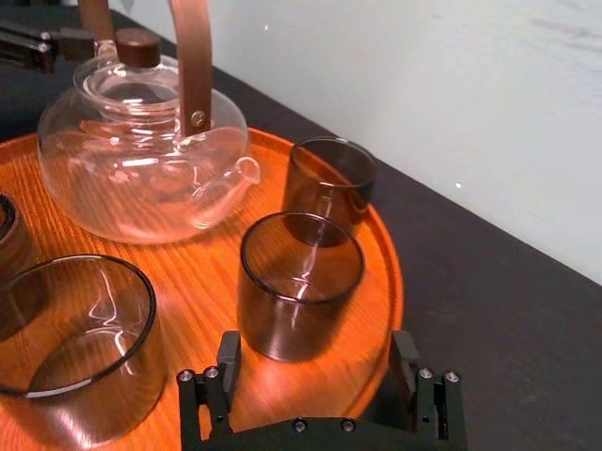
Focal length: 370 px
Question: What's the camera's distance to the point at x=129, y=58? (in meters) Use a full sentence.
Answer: The point at x=129, y=58 has a depth from the camera of 0.212 meters.

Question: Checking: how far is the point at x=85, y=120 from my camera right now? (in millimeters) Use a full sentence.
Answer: The point at x=85, y=120 appears at a camera distance of 212 millimeters.

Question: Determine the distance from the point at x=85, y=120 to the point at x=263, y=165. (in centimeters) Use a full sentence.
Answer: Going straight from the point at x=85, y=120 to the point at x=263, y=165 covers 16.6 centimeters.

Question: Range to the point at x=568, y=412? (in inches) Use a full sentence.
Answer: Seen from the camera, the point at x=568, y=412 lies at a depth of 8.6 inches.

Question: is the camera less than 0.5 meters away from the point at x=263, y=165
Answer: yes

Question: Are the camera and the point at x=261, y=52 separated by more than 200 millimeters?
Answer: yes

